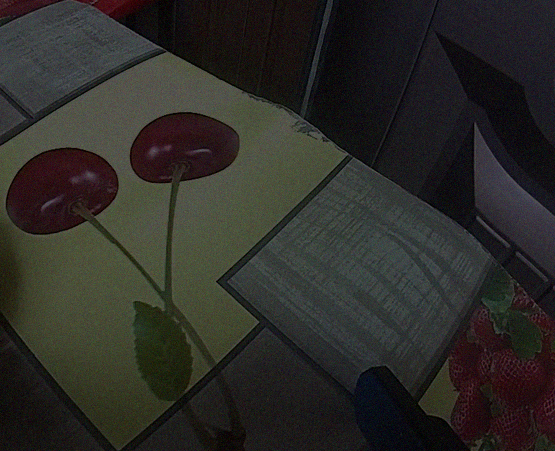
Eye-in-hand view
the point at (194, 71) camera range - 7 inches
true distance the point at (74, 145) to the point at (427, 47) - 13 inches
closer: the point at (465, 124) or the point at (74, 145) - the point at (74, 145)
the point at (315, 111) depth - 14 inches
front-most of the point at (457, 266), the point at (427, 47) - the point at (457, 266)
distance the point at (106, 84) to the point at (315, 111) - 9 inches
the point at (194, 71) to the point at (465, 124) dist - 12 inches
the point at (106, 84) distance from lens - 7 inches
